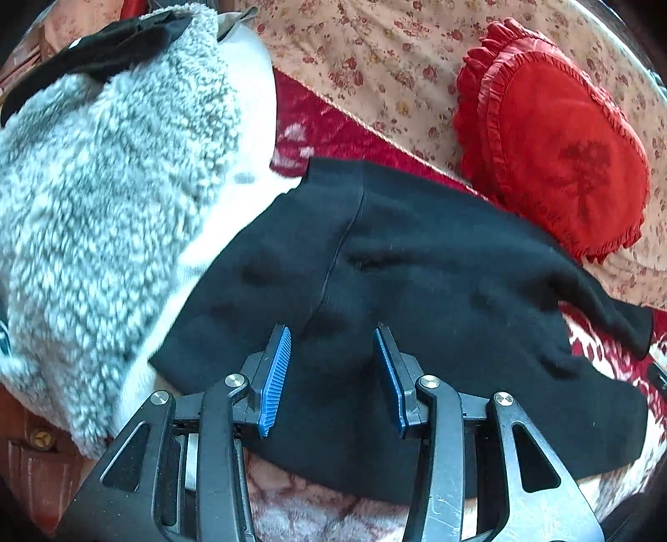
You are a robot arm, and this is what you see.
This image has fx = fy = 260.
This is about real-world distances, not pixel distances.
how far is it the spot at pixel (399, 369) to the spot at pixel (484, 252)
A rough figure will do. 14 centimeters
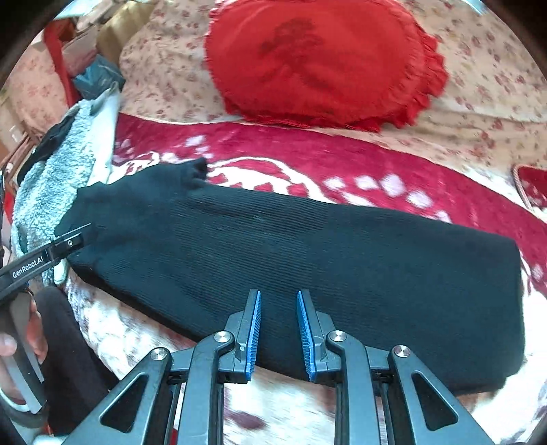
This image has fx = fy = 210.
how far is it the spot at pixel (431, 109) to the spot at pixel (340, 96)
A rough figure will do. 19 centimeters
